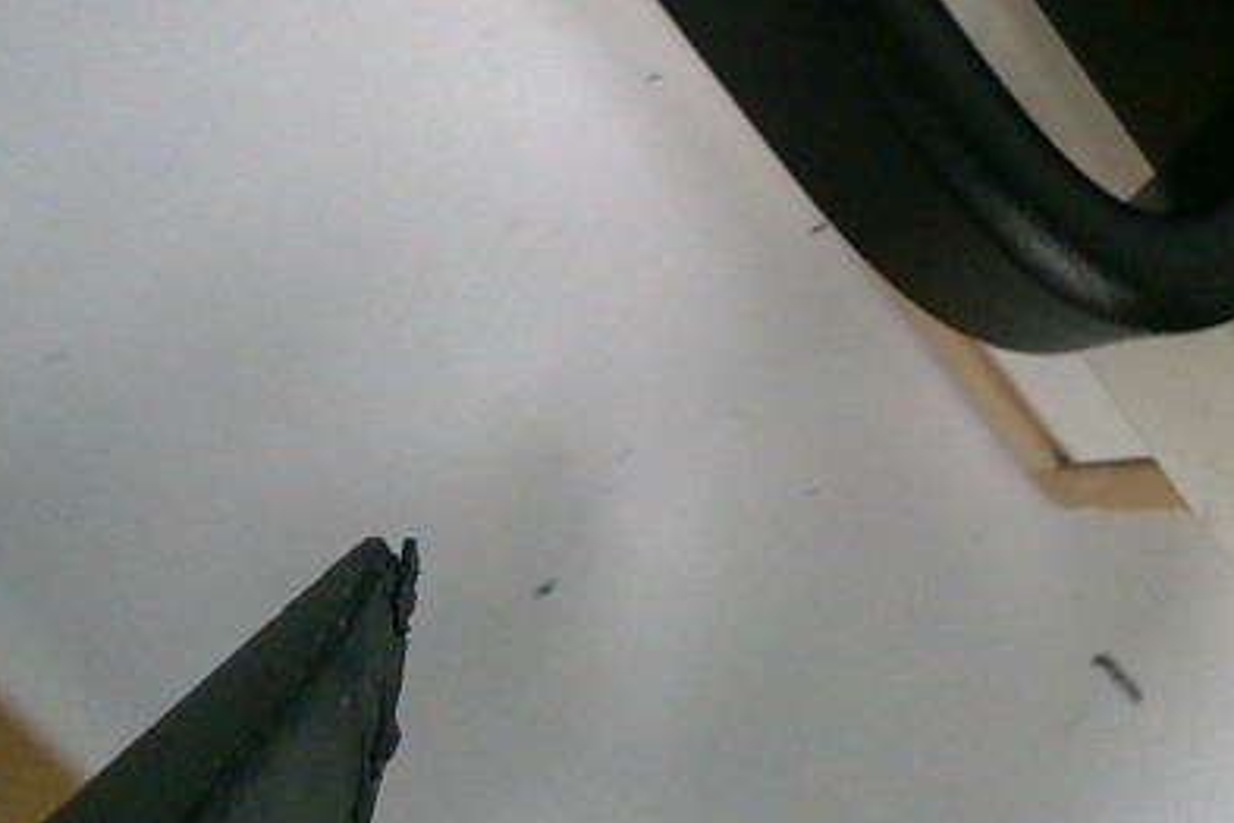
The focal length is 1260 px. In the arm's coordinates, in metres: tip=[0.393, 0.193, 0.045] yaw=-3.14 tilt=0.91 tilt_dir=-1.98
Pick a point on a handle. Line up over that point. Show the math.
Handle: pixel (792, 26)
Going straight down, the gripper lands at: (446, 583)
Gap right in the picture ≈ -0.024 m (measured parallel to the ground, though from here the point appears right of the landing spot)
Gap up in the picture ≈ 0.026 m
Picture right, in the arm's axes = (cos(yaw), sin(yaw)) = (cos(-3.14), sin(-3.14)) = (-1.000, -0.002)
Picture up, in the arm's axes = (-sin(yaw), cos(yaw)) = (0.002, -1.000)
Move = gap right × picture right + gap up × picture up = -0.024 × (-1.000, -0.002) + 0.026 × (0.002, -1.000) = (0.024, -0.026) m
Goal = tip + move = (0.393, 0.193) + (0.024, -0.026) = (0.417, 0.167) m
Length of the move = √(0.024² + (-0.026)²) = 0.035 m
Lined up already (within 0.02 m)? 0.035 ≥ 0.02, so no
